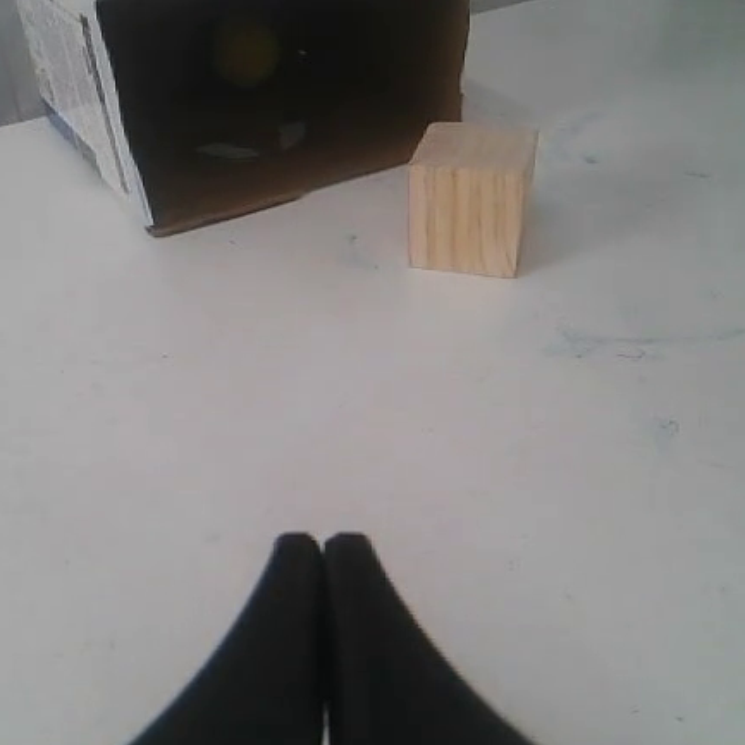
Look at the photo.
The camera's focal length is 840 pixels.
how far to strafe and how far to raise or lower to aim at the cube
Measure in m. Use signs: + is right and up.
(0.081, 0.016)
tcp to the cube along the approach axis, how far
Measure in m.
0.339
